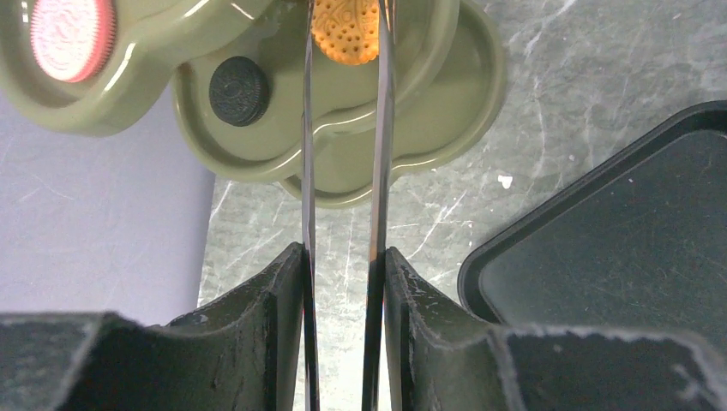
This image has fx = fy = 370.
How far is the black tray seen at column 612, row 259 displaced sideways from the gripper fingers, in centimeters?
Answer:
Right: 20.0 cm
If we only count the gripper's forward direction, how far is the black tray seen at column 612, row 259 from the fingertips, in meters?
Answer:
0.070 m
